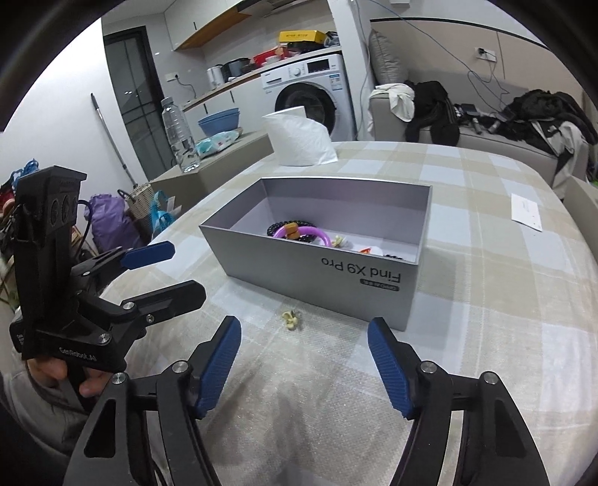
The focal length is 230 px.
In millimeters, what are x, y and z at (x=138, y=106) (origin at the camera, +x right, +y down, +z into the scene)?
(-1625, -1487, 1401)

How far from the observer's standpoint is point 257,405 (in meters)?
0.13

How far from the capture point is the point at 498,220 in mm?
203

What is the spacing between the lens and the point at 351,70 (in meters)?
1.02

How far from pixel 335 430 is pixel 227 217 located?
20.5cm

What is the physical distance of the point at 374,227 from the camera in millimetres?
217

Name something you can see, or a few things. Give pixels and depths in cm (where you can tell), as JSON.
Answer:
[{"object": "white slip", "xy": [526, 211]}, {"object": "grey box", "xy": [317, 277], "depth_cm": 15.2}]

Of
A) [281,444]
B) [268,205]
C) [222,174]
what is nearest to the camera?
[281,444]

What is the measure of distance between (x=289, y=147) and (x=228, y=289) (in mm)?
344

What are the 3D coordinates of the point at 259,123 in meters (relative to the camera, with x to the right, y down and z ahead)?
(-0.376, -1.099, 1.599)

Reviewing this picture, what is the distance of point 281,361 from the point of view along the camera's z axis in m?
0.15

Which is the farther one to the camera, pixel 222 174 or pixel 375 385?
pixel 222 174

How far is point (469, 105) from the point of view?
793 mm

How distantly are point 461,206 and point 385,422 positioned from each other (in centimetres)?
25.8

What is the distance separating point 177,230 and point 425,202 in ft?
1.22

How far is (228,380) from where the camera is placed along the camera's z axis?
0.14 meters

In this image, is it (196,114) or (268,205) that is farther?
(196,114)

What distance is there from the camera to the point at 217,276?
9.32 inches
